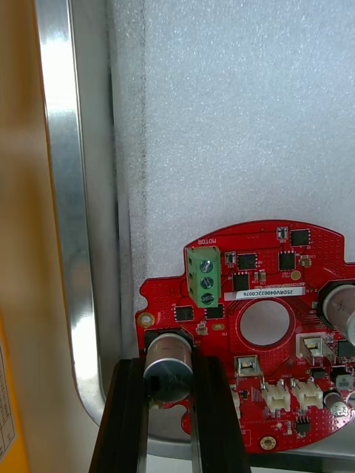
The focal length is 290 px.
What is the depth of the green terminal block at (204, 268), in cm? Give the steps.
True size ≈ 2.2 cm
Edges: (204, 247), (204, 307)
Size in the image = 307 - 247 = 60 px
Depth = focal length · true size / size in the image = 290 · 2.2 / 60 = 10.6 cm
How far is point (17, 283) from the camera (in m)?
0.14
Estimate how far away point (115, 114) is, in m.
0.11
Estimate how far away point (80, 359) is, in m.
0.12
